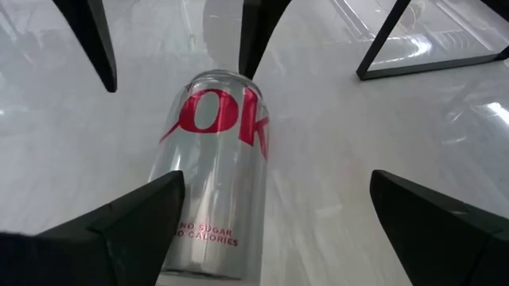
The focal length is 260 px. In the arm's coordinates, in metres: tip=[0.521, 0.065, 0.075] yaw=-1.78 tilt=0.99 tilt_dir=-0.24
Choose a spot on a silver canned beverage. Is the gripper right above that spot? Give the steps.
Silver canned beverage: pixel (215, 140)
Where the gripper would land: (263, 236)
Error right in the picture ≈ -0.029 m
Error up in the picture ≈ 0.021 m
Picture right, in the arm's axes = (cos(yaw), sin(yaw)) = (cos(-1.78), sin(-1.78)) = (-0.208, -0.978)
Picture up, in the arm's axes = (-sin(yaw), cos(yaw)) = (0.978, -0.208)
Move = error right · picture right + error up · picture up = -0.029 · (-0.208, -0.978) + 0.021 · (0.978, -0.208) = (0.027, 0.024) m
Goal = tip + move = (0.521, 0.065) + (0.027, 0.024) = (0.548, 0.089) m
Length of the move = √(0.027² + 0.024²) = 0.036 m
Lined up (within 0.02 m)? 0.036 ≥ 0.02, so no
